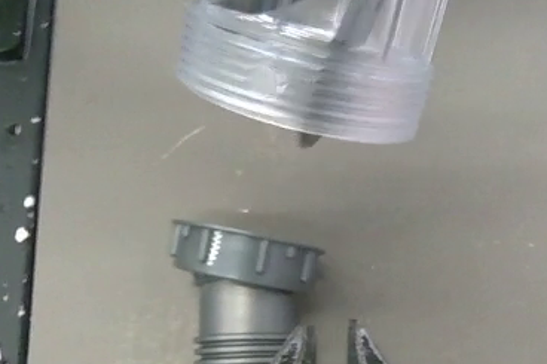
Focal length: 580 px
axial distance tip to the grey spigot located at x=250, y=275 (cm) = 6
